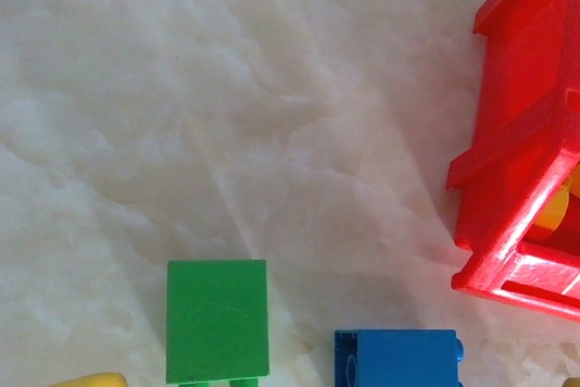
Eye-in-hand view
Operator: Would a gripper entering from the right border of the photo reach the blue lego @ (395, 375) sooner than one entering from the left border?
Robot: Yes
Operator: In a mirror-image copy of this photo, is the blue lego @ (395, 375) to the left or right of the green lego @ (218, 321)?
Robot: Left
